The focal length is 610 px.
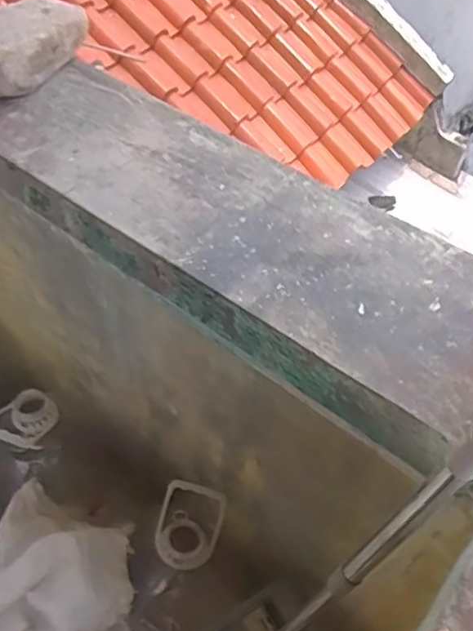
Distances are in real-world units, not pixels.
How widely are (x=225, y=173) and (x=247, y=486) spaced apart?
493 mm

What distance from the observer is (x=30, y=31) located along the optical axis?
80.9 centimetres

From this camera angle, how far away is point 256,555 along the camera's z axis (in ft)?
3.385

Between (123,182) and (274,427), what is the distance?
36.4cm

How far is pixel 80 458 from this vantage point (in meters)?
1.266

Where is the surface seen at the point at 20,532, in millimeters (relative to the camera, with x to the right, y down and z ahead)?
(-357, 358, 996)

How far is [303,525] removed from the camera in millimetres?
922

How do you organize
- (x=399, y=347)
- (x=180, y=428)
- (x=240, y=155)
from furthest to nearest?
(x=180, y=428) > (x=240, y=155) > (x=399, y=347)

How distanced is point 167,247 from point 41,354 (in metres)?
0.673

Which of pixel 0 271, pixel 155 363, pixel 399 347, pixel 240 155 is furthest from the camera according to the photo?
pixel 0 271

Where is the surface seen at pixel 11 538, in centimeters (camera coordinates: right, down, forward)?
(-36.9, 36.6, 98.9)

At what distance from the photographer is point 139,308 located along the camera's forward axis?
79.4cm

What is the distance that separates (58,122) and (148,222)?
237 mm

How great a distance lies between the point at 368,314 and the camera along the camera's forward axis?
0.606m

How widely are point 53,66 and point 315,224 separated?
451mm

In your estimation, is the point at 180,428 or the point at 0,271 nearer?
the point at 180,428

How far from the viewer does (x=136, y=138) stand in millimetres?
770

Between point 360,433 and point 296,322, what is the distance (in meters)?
0.128

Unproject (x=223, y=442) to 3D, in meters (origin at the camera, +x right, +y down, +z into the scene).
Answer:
(-0.020, 0.190, 0.913)

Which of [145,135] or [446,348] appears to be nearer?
[446,348]

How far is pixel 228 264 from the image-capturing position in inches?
25.04

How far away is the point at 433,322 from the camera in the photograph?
603mm

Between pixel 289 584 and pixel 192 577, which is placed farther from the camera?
pixel 192 577
